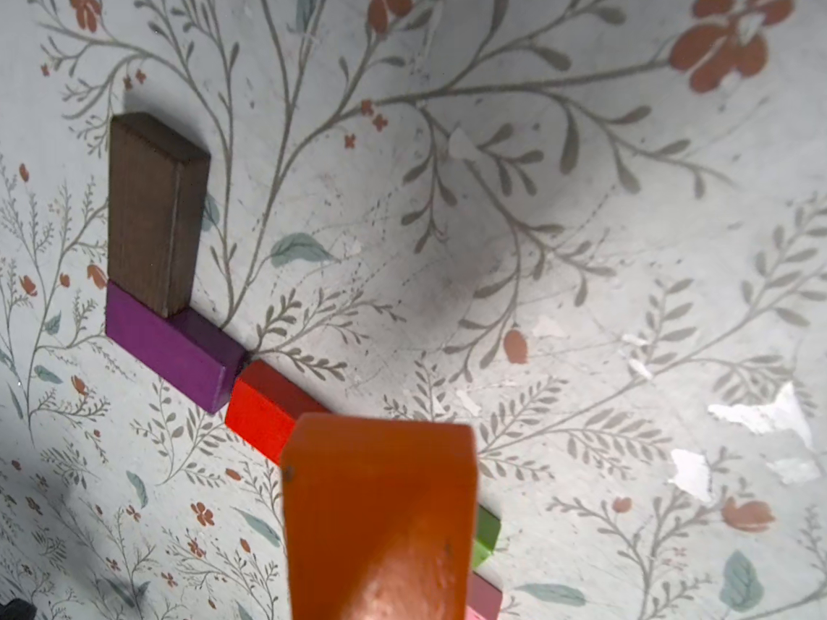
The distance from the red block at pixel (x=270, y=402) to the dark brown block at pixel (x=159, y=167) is 8.7 centimetres.
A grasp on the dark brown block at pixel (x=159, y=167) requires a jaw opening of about 3.7 centimetres.
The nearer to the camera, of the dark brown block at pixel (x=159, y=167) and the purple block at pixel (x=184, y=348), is the dark brown block.
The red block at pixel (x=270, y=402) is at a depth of 19.6 centimetres.
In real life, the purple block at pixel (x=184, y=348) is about 6.6 centimetres long.
